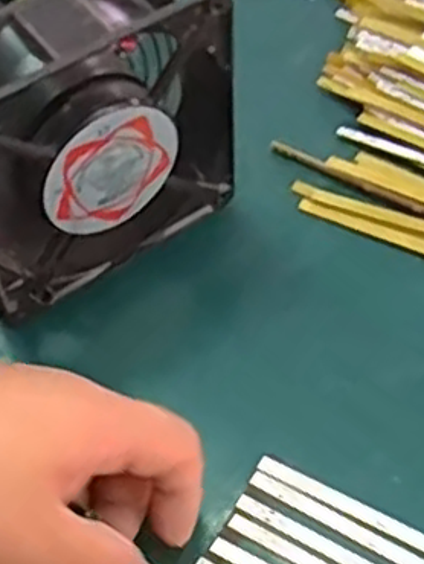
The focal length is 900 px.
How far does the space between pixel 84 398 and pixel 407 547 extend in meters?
0.14

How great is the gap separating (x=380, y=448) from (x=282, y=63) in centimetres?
21.7

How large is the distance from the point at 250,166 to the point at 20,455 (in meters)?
0.22

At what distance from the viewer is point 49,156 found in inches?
12.91

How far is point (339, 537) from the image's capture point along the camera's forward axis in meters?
0.33

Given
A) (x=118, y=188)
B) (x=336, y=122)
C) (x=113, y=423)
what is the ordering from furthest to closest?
(x=336, y=122) → (x=118, y=188) → (x=113, y=423)

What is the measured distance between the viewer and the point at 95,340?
382mm

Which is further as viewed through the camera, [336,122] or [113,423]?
[336,122]

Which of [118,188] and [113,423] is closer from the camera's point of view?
[113,423]

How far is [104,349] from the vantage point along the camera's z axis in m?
0.38

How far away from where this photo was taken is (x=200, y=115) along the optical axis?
38.4cm

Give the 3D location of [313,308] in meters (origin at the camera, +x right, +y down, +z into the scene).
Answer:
(0.044, 0.012, 0.391)

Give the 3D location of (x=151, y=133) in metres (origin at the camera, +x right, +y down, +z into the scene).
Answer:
(-0.023, -0.058, 0.354)

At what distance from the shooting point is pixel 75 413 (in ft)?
0.89

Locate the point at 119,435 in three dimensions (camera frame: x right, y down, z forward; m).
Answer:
(-0.029, 0.048, 0.280)

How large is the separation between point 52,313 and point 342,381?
127 mm

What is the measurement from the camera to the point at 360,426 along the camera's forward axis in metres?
0.36

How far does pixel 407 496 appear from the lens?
1.109 feet

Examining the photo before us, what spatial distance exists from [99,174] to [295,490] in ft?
0.47

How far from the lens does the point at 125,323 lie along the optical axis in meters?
0.39

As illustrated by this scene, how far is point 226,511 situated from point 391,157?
0.19m

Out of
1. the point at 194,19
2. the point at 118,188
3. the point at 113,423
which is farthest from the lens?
the point at 118,188
